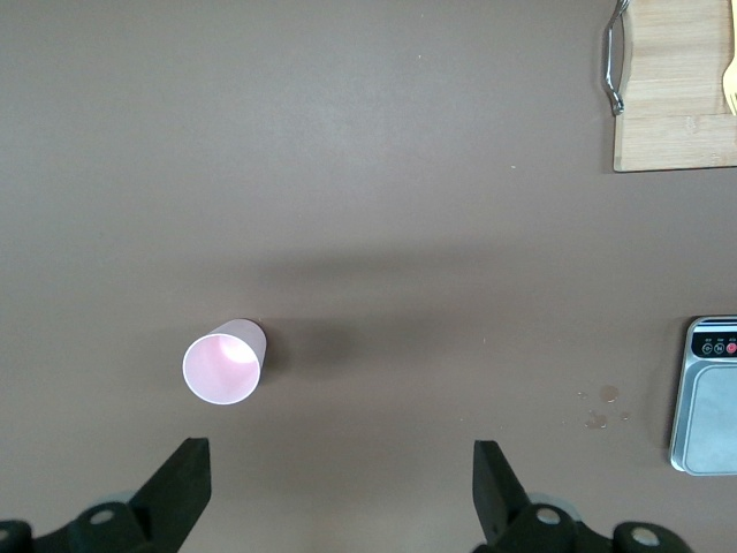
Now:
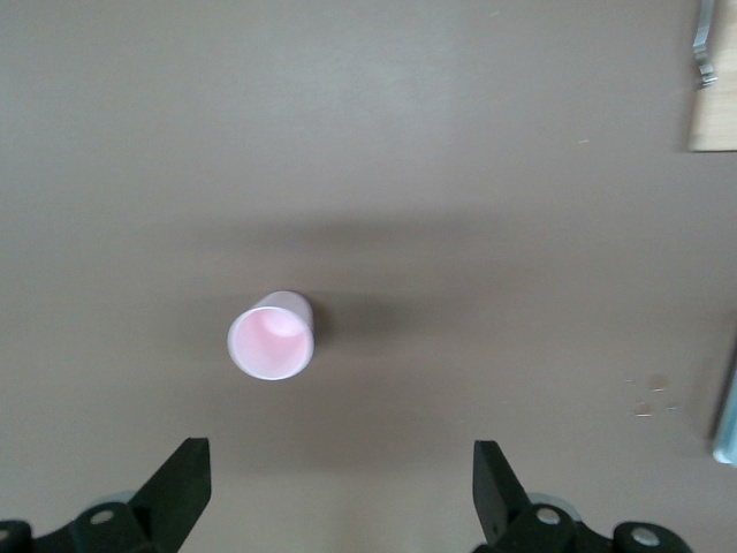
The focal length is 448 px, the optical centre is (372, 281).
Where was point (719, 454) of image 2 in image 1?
[674, 462]
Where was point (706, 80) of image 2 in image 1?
[620, 107]
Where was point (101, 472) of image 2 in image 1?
[67, 507]
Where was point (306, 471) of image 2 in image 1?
[271, 497]
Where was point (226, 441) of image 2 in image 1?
hidden
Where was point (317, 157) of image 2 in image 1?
[264, 191]
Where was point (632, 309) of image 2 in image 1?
[577, 323]
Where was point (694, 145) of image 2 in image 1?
[618, 166]
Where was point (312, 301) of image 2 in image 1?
[267, 328]
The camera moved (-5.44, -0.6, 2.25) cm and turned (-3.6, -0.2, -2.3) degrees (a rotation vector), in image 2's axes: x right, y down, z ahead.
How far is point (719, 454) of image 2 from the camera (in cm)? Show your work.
In image 1: (674, 462)
Lens distortion: small
With the camera's turn undone = (674, 462) rotated by (3.6, 0.2, 2.3) degrees = (662, 442)
Disparity in x = 662 − 719 = -57 px
Pixels from centre = 662 − 372 = 290 px
Depth = (focal length × move right − pixels from centre × move ahead) ÷ disparity = (448 × (-5.44) − 290 × 2.25) ÷ (-57) = (-2437.12 − 652.5) ÷ (-57) = -3089.62 ÷ (-57) = 54.2 cm
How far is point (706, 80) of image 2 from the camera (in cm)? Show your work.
In image 1: (620, 107)
Lens distortion: small
With the camera's turn undone = (620, 107) rotated by (3.6, 0.2, 2.3) degrees = (636, 84)
Disparity in x = 636 − 706 = -70 px
Pixels from centre = 636 − 372 = 264 px
Depth = (focal length × move right − pixels from centre × move ahead) ÷ disparity = (448 × (-5.44) − 264 × 2.25) ÷ (-70) = (-2437.12 − 594) ÷ (-70) = -3031.12 ÷ (-70) = 43.3 cm
